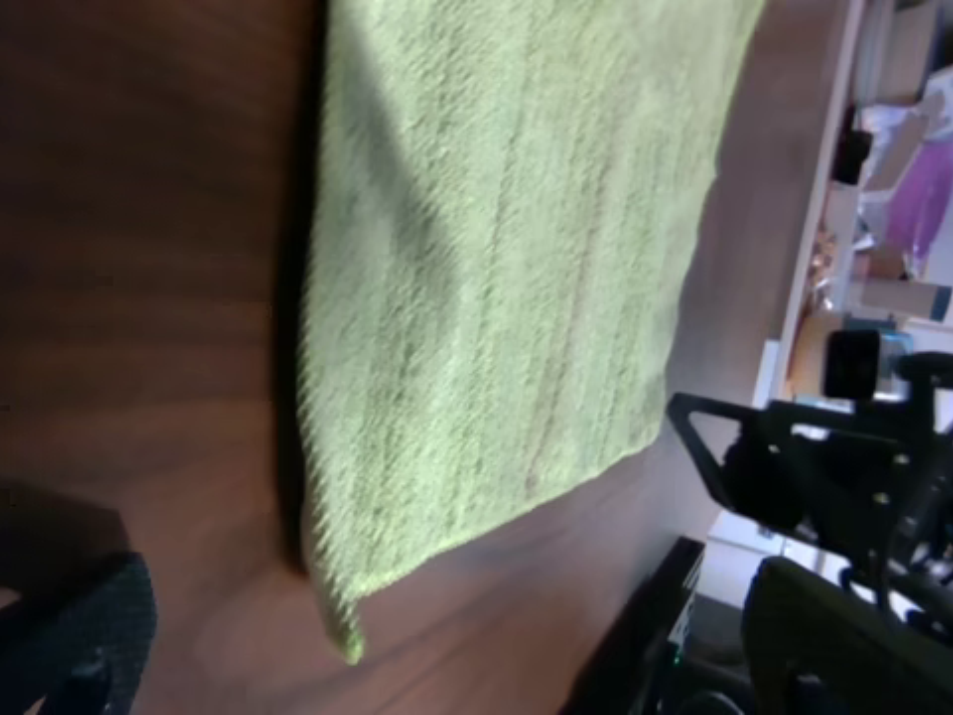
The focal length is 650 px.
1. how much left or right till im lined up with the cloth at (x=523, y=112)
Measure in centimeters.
2.2 centimeters right or so.
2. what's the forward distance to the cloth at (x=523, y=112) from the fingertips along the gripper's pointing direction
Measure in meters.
Close to 0.108 meters.
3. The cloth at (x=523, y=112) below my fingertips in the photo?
No.
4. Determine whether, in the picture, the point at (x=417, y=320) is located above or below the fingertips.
The point at (x=417, y=320) appears above the fingertips in the picture.
